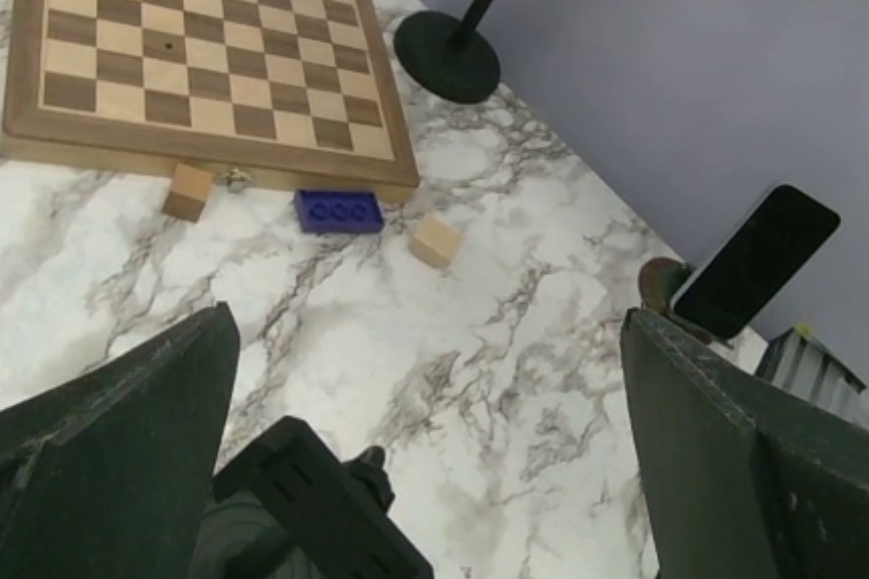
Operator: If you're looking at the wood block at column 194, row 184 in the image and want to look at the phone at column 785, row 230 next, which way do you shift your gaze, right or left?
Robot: right
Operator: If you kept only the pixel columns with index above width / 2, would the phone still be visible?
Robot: yes
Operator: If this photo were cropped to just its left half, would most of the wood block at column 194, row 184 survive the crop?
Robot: yes
